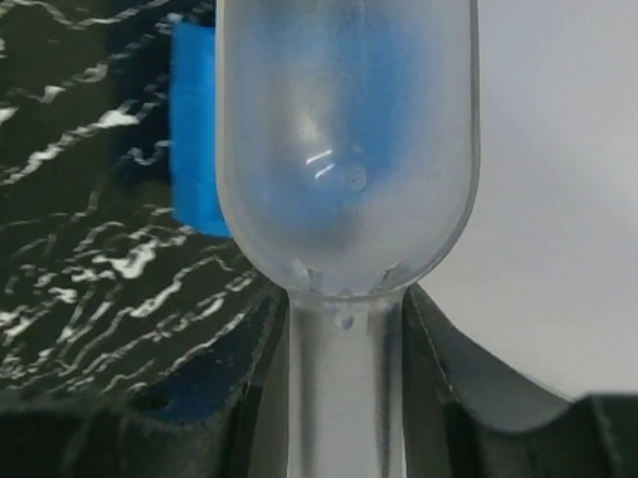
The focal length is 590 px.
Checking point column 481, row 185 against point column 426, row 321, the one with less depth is point column 426, row 321.
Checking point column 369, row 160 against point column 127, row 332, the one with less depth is point column 369, row 160.
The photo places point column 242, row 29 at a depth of 5 inches.
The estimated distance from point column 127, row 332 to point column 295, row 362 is 17 inches.
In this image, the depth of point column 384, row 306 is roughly 5 inches.
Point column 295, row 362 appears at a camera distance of 5 inches.
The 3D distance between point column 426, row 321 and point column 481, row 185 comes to 23 inches.
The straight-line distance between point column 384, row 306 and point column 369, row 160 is 1 inch.
